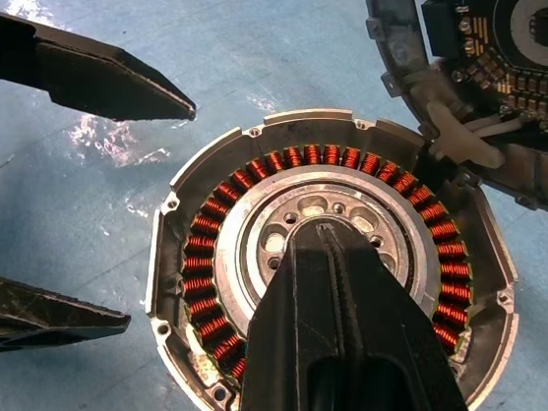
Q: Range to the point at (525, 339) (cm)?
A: Around 12.6 centimetres.
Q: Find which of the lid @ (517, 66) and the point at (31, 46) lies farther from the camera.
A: The point at (31, 46).
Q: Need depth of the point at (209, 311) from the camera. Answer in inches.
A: Around 4.4 inches.
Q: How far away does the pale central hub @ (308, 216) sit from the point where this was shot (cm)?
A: Around 11.0 centimetres.
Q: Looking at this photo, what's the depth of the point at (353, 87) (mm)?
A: Around 182 millimetres.
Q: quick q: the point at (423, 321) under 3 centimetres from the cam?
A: No.
